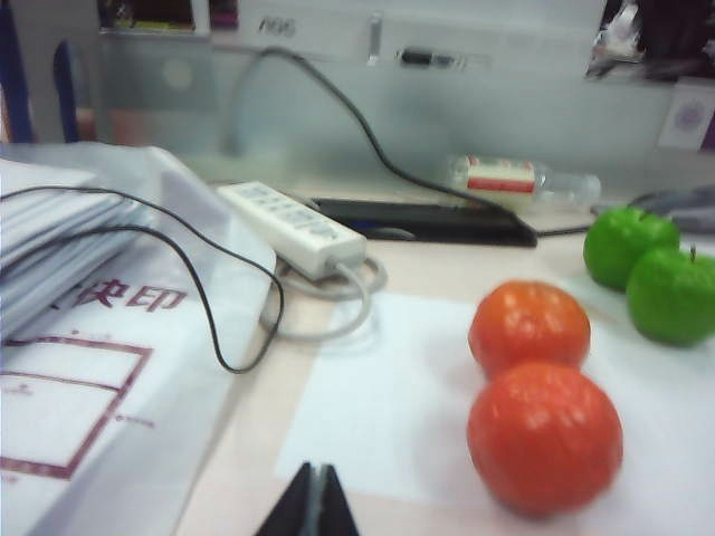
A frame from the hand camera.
Dragging both straight at the camera, does the power strip reach it after the dimpled orange-red orange seen at (544, 436)? -> yes
Scanning the photo from the right edge inward, does the dimpled orange-red orange seen at (544, 436) show up earlier than the power strip? -> yes
If the dimpled orange-red orange seen at (544, 436) is ranked as less distant from the camera than the green apple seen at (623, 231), is that ranking correct or wrong? -> correct
If the frame stays fixed, which way must the picture move to put the plastic bottle seen at (520, 184) in the centre, left or right? -> left
To put the dimpled orange-red orange seen at (544, 436) dead centre, is aiming the camera a bit more to the left the correct fix? -> no
If a caption for this image read 'the power strip is on the right, the green apple is on the left', would the caption contain an error? -> yes
